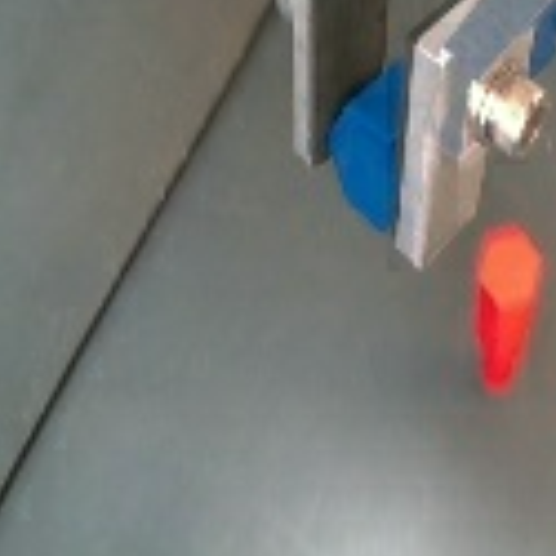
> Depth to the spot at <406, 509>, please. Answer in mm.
322
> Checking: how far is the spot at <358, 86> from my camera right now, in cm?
15.7
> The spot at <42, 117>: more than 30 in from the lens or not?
No
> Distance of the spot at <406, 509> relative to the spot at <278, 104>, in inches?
7.2
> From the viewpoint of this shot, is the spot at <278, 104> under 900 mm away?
Yes
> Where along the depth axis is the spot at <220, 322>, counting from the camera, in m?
0.371
